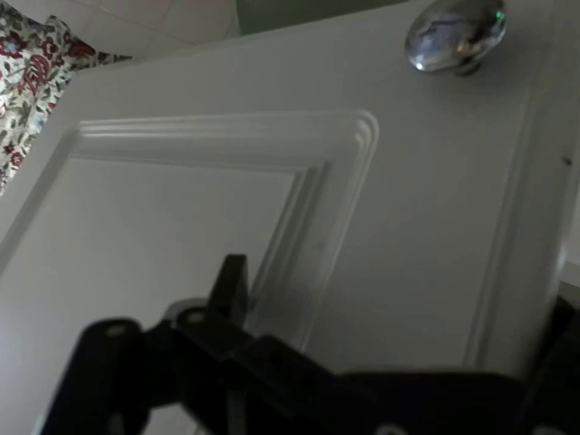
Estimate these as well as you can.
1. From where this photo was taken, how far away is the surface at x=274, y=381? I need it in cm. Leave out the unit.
8
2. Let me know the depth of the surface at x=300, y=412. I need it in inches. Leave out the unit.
3
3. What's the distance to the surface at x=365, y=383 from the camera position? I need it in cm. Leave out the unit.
9
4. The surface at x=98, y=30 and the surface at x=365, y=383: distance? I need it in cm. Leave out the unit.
82
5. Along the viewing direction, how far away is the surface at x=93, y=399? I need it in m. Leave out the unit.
0.08
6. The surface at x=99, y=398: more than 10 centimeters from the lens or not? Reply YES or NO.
NO
